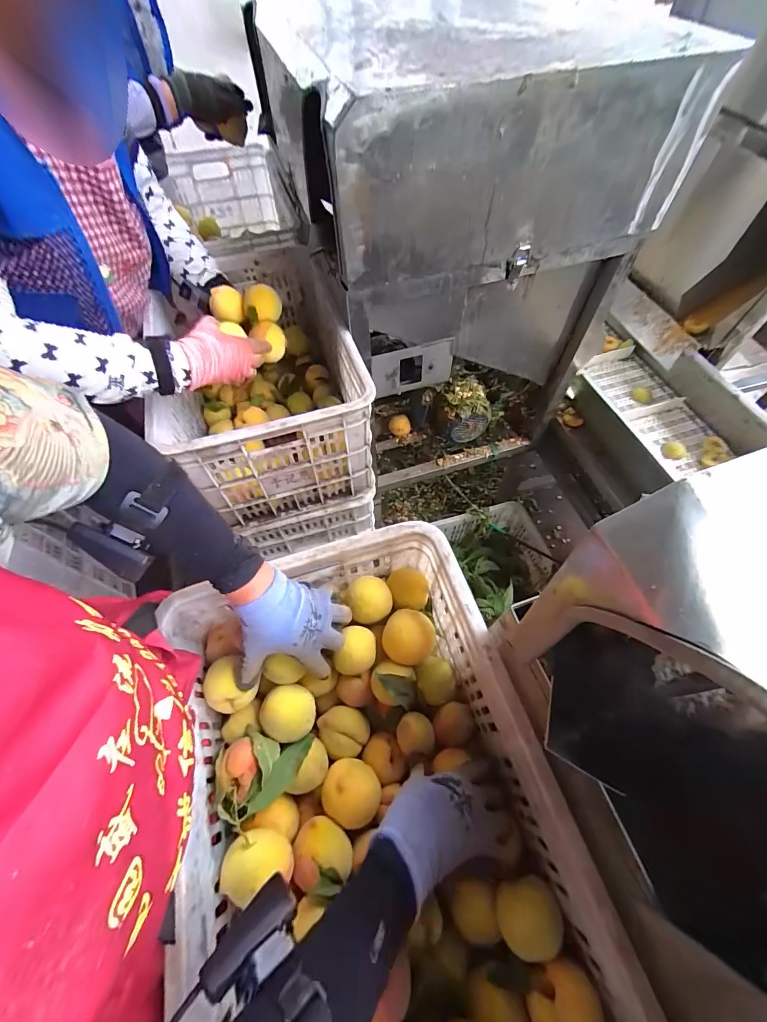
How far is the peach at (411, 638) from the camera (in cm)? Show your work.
Edges: (408, 609), (408, 666)
Real size: about 7.8 cm
Apparent size = 666 - 609 = 57 px
Focal length: about 380 px
Distance from the camera = focal length * real size / apparent size = 380 * 7.8 / 57 = 52.0 cm
